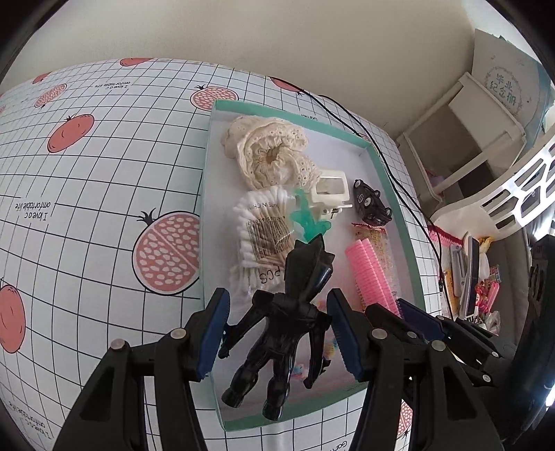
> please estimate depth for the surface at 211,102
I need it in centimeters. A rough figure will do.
23 cm
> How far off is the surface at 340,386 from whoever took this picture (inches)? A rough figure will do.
6 in
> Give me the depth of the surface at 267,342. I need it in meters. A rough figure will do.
0.09 m
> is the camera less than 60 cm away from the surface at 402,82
yes
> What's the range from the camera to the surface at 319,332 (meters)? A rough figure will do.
0.10 m
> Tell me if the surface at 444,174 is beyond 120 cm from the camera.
no
